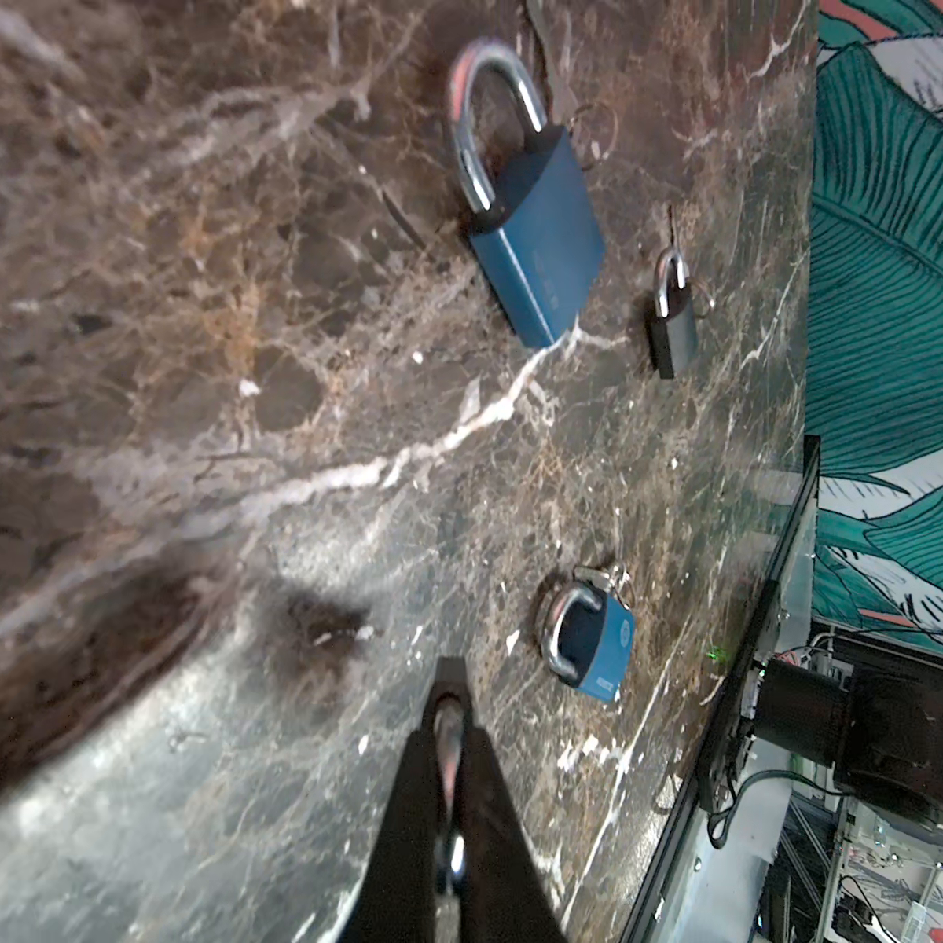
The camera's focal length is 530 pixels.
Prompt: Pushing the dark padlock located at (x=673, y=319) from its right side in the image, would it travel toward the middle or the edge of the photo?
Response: the middle

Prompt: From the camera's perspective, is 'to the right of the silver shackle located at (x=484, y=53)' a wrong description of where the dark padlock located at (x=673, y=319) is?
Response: no

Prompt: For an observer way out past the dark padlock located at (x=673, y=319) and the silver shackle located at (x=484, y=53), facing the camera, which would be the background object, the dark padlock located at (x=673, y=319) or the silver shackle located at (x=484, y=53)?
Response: the silver shackle

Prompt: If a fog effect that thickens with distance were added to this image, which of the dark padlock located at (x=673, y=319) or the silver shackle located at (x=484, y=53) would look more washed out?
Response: the dark padlock

